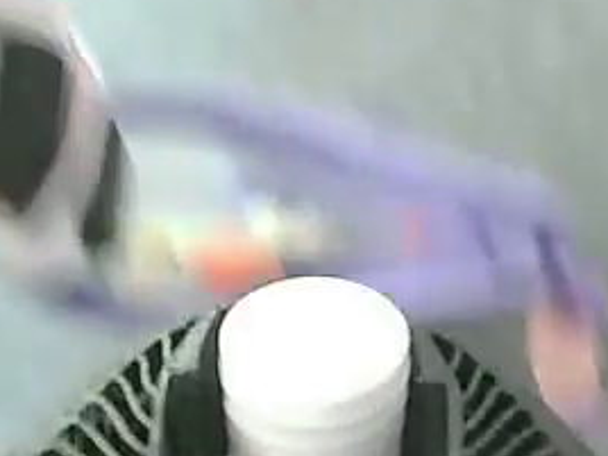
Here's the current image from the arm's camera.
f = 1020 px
range to the spot at pixel column 550, row 53 (centimetres) = 45.6
distant one of the spot at pixel column 384, row 343, the spot at pixel column 504, row 119 = spot at pixel column 504, row 119
est. distance the glue stick @ column 307, row 386 to the spot at pixel column 504, row 119 (centimetres) = 34.2
the glue stick @ column 307, row 386 distance from viewpoint (centimetres) = 11.6
the spot at pixel column 493, row 418 depth (centimetres) = 11.3
the spot at pixel column 209, row 427 camera distance (centimetres) = 12.2
the spot at pixel column 590, row 41–the spot at pixel column 209, row 427 distance (centimetres) = 37.8
